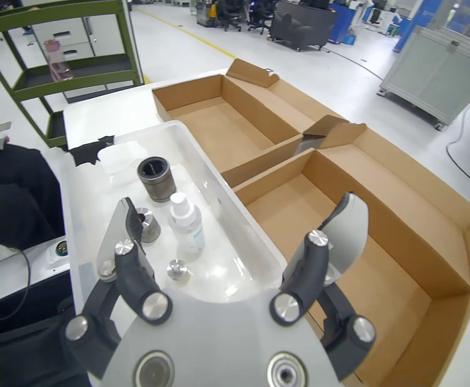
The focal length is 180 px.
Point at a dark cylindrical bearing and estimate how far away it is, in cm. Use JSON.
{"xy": [156, 177], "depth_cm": 27.2}
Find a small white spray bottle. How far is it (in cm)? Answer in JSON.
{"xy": [187, 227], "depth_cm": 20.3}
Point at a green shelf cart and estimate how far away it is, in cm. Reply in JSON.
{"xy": [73, 69], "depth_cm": 103.8}
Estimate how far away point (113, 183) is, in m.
0.331
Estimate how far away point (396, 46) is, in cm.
335.5
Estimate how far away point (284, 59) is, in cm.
241.1
